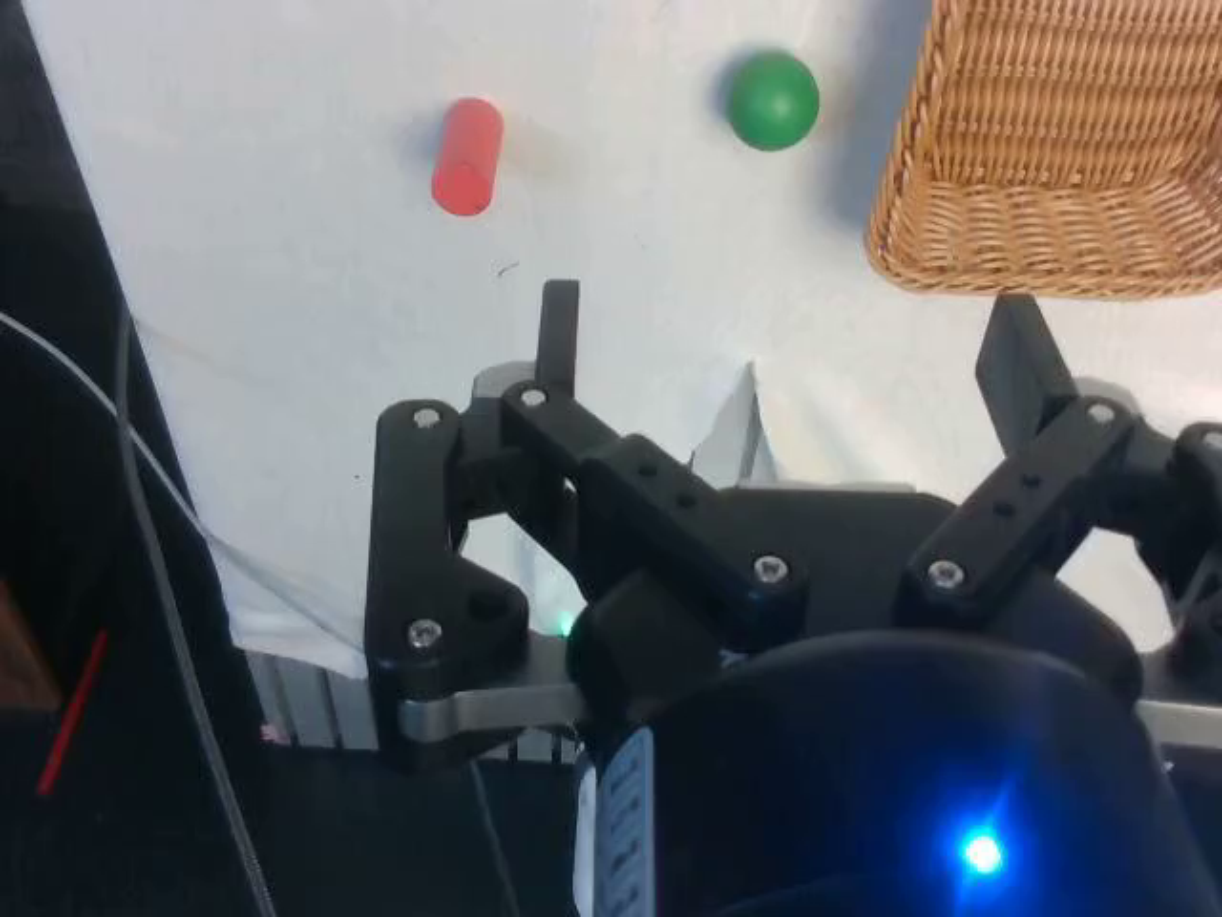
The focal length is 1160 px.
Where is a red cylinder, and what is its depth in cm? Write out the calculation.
Location: (466, 157)
Edge pixels: (438, 150), (499, 162)
Apparent size = sqrt((499 - 438)^2 + (162 - 150)^2) = 62 px
Actual size ≈ 2.9 cm
Depth = focal length * actual size / apparent size = 1160 * 2.9 / 62 = 54.3 cm
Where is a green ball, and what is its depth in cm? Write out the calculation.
Location: (772, 100)
Edge pixels: (774, 52), (774, 149)
Apparent size = 149 - 52 = 97 px
Actual size ≈ 4.3 cm
Depth = focal length * actual size / apparent size = 1160 * 4.3 / 97 = 51.4 cm
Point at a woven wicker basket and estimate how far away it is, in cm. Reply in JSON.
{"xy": [1053, 144], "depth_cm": 56.7}
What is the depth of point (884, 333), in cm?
68.0
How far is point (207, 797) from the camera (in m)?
1.075
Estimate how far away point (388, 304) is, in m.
0.682
